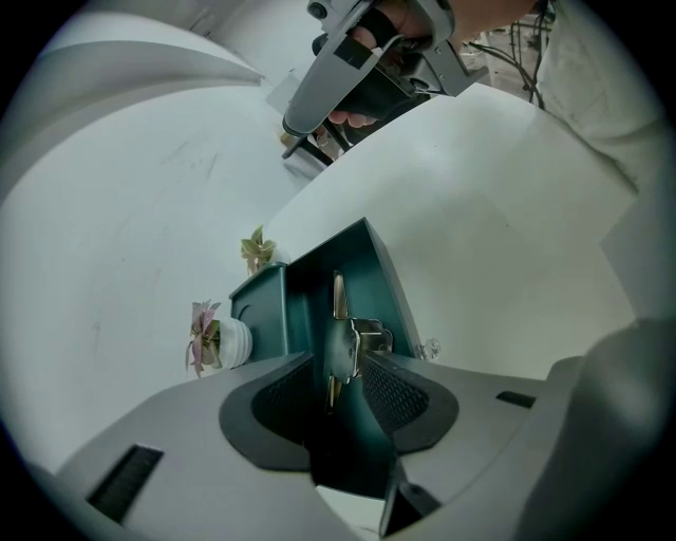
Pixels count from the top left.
[request] Is the point at (265, 186) nearer to the camera than the point at (375, 277), or the other way round?
[reply] the point at (375, 277)
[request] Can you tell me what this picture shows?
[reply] A wide-angle view from a gripper shows its dark textured fingers at a metallic object in a dark green box on a white table, with two small potted plants nearby and a hand holding another grey device at the top.
[request] Tell me if the point at (278, 329) is nearer to the camera than 40 cm. Yes or no?
[reply] yes
[request] What is the depth value of the point at (250, 180)? Report lengths in cm.
[reply] 44.3 cm
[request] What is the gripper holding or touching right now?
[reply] It appears to be gripping a shiny metallic object inside the green box.
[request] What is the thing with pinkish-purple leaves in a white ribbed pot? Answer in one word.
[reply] Plant
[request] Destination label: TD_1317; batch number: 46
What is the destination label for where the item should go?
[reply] TD_1317
